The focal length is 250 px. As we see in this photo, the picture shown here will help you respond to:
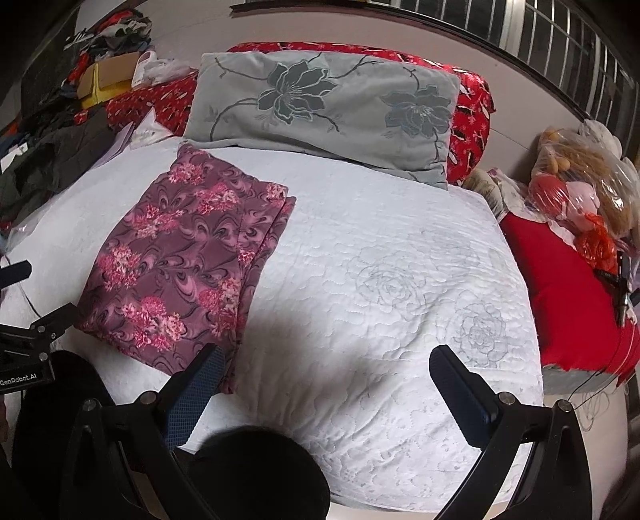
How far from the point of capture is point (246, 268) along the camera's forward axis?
0.219 metres

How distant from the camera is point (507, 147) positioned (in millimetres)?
658

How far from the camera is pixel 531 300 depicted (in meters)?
0.363

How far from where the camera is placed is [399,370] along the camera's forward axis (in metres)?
0.205

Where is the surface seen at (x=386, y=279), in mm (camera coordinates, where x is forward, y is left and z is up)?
(271, -71, -7)

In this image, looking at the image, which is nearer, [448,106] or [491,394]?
[491,394]

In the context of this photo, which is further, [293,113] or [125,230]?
[293,113]

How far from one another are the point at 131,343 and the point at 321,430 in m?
0.195

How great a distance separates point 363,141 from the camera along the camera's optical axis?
0.439m

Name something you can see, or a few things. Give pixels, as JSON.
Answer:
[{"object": "bagged doll", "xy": [576, 192]}]

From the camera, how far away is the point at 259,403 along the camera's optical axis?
194 mm

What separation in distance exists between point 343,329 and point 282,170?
32.0cm

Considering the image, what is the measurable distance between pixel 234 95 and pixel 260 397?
562 mm

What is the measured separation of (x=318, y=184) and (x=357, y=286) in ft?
0.704

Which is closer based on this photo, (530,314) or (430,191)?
(530,314)

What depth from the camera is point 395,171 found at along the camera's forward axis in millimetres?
471

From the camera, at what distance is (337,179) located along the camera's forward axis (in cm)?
41.3

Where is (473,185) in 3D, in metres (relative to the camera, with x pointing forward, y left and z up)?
(0.711, -0.530, 0.313)
